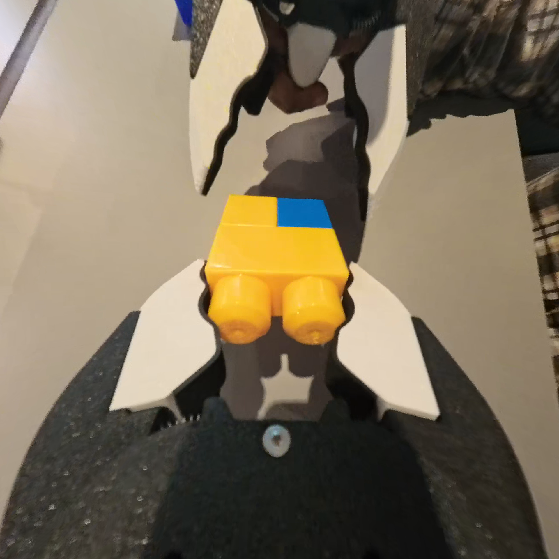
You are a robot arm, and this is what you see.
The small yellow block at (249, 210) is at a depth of fourteen centimetres.
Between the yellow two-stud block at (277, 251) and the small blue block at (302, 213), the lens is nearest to the yellow two-stud block.
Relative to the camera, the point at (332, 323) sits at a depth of nine centimetres.
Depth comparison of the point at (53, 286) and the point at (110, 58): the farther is the point at (110, 58).
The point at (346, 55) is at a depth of sixteen centimetres.
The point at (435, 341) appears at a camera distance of eight centimetres.
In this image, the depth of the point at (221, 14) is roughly eleven centimetres.
